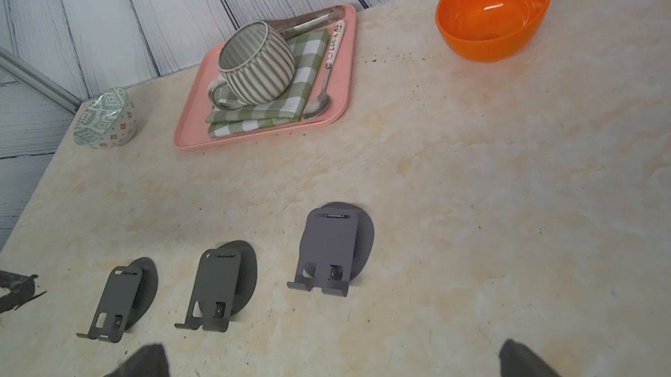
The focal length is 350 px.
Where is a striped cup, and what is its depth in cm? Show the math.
Pixel: (256, 67)
Opposite edges: (223, 46), (275, 98)
Size in pixels = √((275 - 223)² + (98 - 46)²) = 74 px
True size ≈ 10.0 cm
Distance from the camera = focal length · true size / size in pixels = 350 · 10.0 / 74 = 47.3 cm
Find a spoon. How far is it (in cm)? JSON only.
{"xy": [318, 104], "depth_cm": 45.9}
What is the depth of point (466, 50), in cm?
36.5
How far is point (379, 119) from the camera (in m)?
0.421
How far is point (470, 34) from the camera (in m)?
0.400
